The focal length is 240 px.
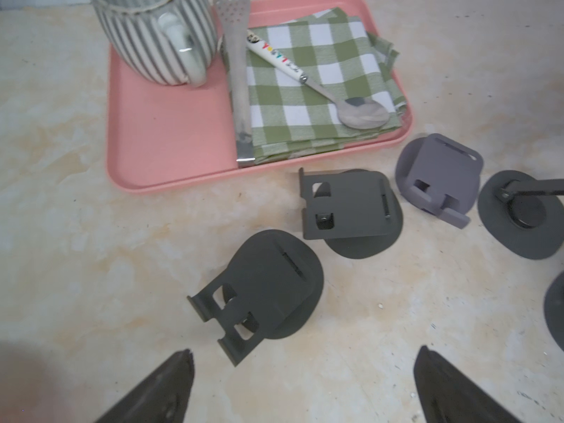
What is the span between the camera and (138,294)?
201 millimetres

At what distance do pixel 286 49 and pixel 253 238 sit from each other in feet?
0.668

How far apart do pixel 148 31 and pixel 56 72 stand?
0.163m

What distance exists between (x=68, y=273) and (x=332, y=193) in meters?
0.232

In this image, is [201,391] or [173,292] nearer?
[201,391]

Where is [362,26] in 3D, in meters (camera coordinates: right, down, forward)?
(0.096, -0.202, 0.283)

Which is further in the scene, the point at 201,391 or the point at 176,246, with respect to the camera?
the point at 176,246

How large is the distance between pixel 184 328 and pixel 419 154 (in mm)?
252

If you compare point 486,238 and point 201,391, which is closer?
point 201,391

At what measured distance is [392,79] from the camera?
10.18 inches

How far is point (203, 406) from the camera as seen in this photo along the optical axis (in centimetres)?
17.1

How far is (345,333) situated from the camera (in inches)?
7.22

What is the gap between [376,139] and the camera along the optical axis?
243mm

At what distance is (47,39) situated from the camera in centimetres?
31.0

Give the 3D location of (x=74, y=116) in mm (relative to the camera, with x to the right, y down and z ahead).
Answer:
(-214, -91, 267)

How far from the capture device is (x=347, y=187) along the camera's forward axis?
8.21 inches

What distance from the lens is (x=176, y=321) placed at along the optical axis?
0.193 meters

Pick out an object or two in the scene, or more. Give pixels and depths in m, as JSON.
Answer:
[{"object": "folded dark stand", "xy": [263, 289], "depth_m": 0.183}, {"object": "tray", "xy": [208, 175], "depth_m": 0.238}, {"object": "table", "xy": [60, 238], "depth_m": 0.221}, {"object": "dark neighbour", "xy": [350, 208], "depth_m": 0.201}, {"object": "purple stand", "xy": [438, 179], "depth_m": 0.209}]
